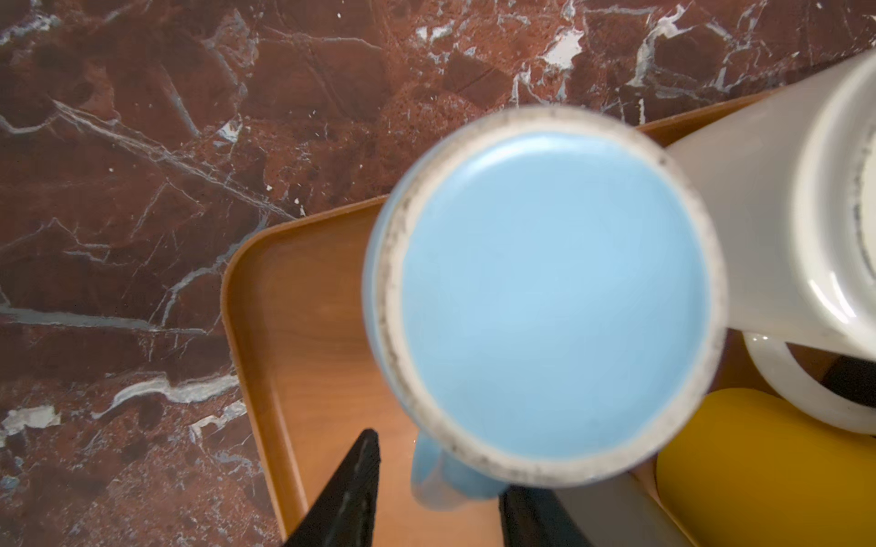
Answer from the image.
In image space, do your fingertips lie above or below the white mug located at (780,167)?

Below.

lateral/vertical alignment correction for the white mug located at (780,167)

9.3 cm to the right; 7.4 cm up.

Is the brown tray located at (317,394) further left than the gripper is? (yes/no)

Yes.

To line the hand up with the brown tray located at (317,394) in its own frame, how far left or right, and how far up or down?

6.1 cm to the left; 3.8 cm down.

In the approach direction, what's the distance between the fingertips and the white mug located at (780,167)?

2.2 cm.

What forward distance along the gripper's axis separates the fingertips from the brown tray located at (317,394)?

5.7 cm.

